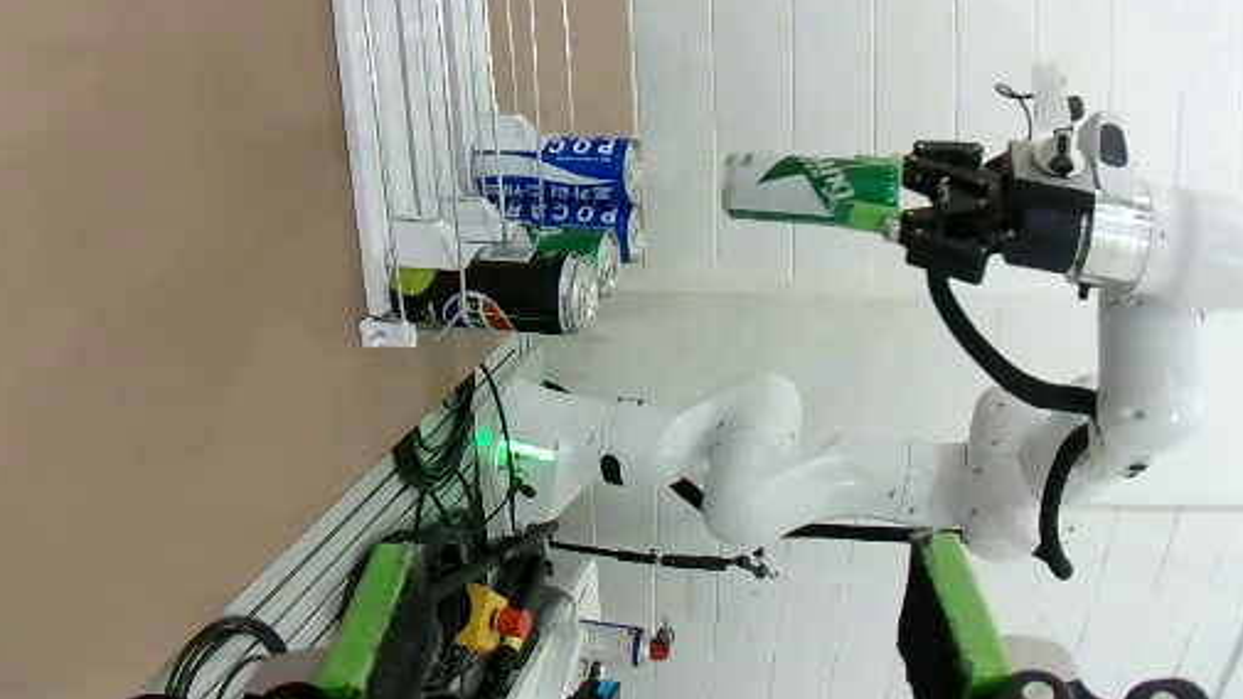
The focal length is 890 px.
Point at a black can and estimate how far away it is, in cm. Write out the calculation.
Position in the image: (520, 291)
Opposite edges: (397, 286), (596, 294)
Size in pixels = √((596 − 397)² + (294 − 286)²) = 199 px
True size ≈ 13.3 cm
Distance = focal length × true size / size in pixels = 890 × 13.3 / 199 = 59.5 cm
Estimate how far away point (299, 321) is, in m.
0.532
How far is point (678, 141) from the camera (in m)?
2.131
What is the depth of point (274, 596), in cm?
74.5
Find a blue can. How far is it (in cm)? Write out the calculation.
Position in the image: (584, 168)
Opposite edges: (473, 169), (641, 169)
Size in pixels = 641 − 473 = 168 px
True size ≈ 13.7 cm
Distance = focal length × true size / size in pixels = 890 × 13.7 / 168 = 72.6 cm
